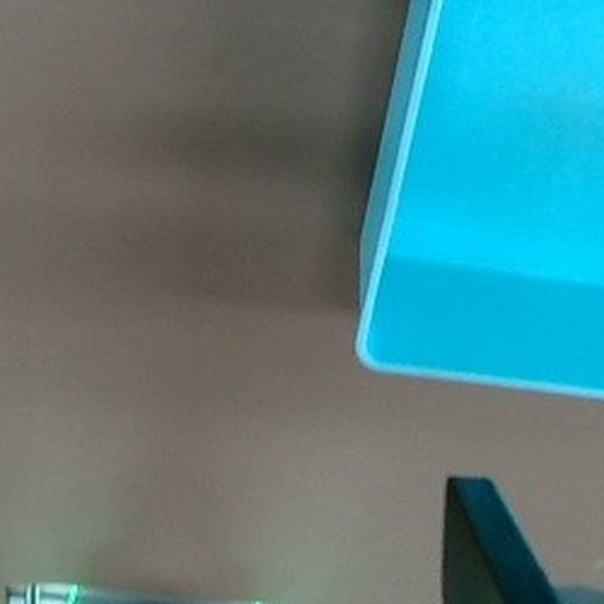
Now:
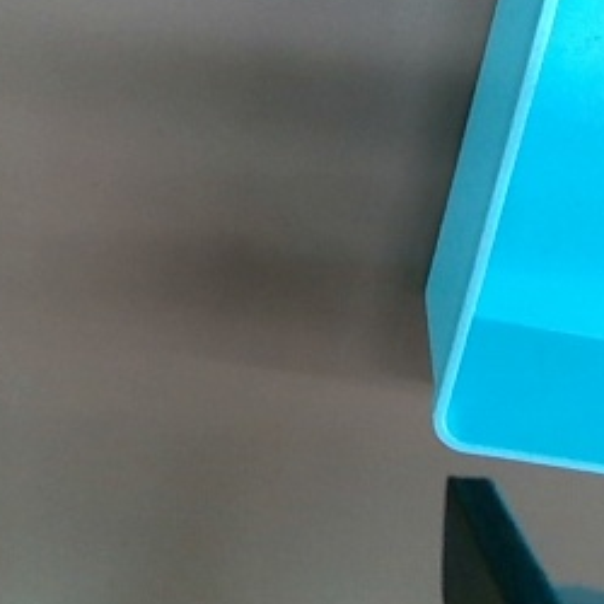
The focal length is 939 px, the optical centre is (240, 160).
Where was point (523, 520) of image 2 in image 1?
[447, 415]
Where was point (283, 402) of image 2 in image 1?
[249, 328]
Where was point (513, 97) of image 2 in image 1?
[406, 103]
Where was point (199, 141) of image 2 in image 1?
[171, 125]
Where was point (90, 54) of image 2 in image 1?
[78, 58]
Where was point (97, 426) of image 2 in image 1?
[100, 352]
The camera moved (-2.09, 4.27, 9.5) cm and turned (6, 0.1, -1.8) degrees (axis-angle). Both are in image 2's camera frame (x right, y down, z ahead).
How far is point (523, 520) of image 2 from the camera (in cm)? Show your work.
In image 1: (447, 415)
Lens distortion: small
With the camera's turn undone = (447, 415) rotated by (-6, -0.1, 1.8) degrees = (443, 531)
Disparity in x = 443 - 523 = -80 px
Pixels from centre = 443 - 240 = 203 px
Depth = (focal length * move right - pixels from centre * move ahead) / disparity = (939 * (-2.09) - 203 * 9.5) / (-80) = (-1962.51 - 1928.5) / (-80) = -3891.01 / (-80) = 48.6 cm
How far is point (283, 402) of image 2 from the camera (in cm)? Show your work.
In image 1: (249, 328)
Lens distortion: small
With the camera's turn undone = (249, 328) rotated by (-6, -0.1, 1.8) degrees = (241, 432)
Disparity in x = 241 - 283 = -42 px
Pixels from centre = 241 - 240 = 1 px
Depth = (focal length * move right - pixels from centre * move ahead) / disparity = (939 * (-2.09) - 1 * 9.5) / (-42) = (-1962.51 - 9.5) / (-42) = -1972.01 / (-42) = 47.0 cm
